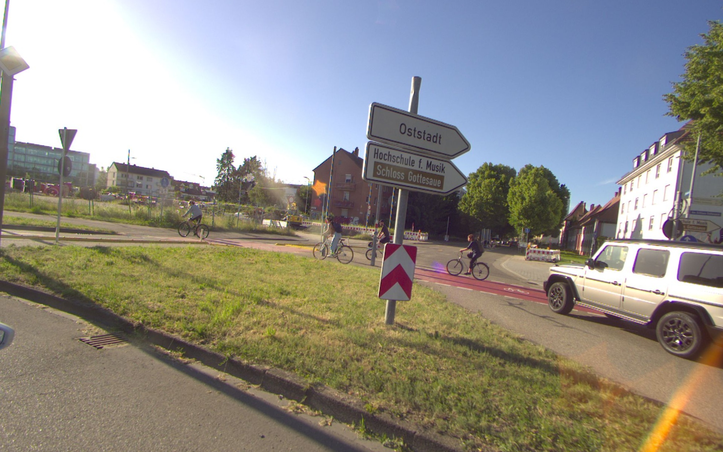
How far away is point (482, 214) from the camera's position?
72436 mm

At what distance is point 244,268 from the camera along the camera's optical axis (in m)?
9.04

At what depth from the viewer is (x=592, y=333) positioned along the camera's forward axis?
7424 millimetres

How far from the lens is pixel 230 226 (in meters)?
24.4

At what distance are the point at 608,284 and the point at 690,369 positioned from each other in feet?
7.70

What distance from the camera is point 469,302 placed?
9.19 metres

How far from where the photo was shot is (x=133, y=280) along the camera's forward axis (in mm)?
6315

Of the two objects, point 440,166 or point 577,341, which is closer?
point 440,166

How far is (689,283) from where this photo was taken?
251 inches

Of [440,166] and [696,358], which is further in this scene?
[696,358]

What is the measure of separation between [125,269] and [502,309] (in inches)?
318

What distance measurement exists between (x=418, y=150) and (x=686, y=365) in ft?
17.7

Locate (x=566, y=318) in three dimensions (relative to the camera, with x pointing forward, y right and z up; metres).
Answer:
(8.60, 4.71, -1.84)

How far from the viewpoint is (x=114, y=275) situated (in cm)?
649

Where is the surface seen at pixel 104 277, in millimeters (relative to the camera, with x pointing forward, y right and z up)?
(6337, -4409, -685)

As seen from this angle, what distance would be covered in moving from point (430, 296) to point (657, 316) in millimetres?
4166

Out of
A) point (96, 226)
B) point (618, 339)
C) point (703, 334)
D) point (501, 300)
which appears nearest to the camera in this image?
point (703, 334)

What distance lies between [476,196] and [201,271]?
7126 centimetres

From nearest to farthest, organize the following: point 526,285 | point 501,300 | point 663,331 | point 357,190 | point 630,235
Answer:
point 663,331 → point 501,300 → point 526,285 → point 630,235 → point 357,190

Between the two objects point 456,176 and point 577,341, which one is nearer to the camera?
point 456,176

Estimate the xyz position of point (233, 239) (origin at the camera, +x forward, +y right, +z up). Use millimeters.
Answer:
(20880, -7280, -176)

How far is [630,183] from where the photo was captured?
51354 millimetres

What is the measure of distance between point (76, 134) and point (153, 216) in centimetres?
1272
